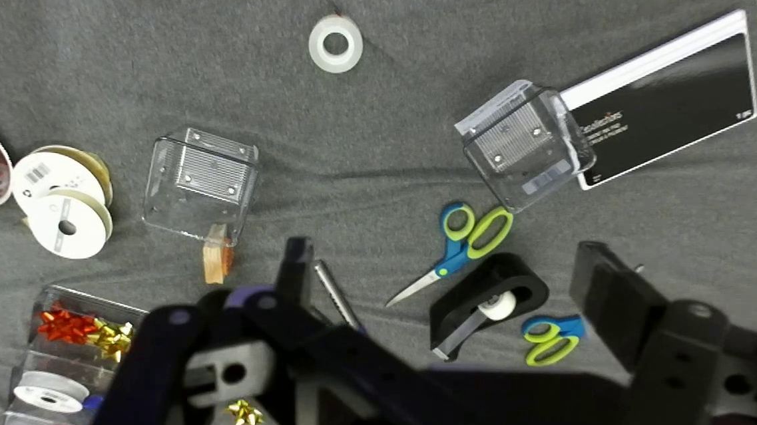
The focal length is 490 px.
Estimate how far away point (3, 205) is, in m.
0.567
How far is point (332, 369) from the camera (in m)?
0.086
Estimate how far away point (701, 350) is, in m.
0.094
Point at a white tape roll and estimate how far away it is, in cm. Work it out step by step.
Position in the image: (335, 24)
Edge pixels: (316, 24), (355, 64)
Size in pixels = √((355 - 316)² + (64 - 24)²) = 56 px
True size ≈ 5.4 cm
Distance from the camera = focal length · true size / size in pixels = 490 · 5.4 / 56 = 47.2 cm
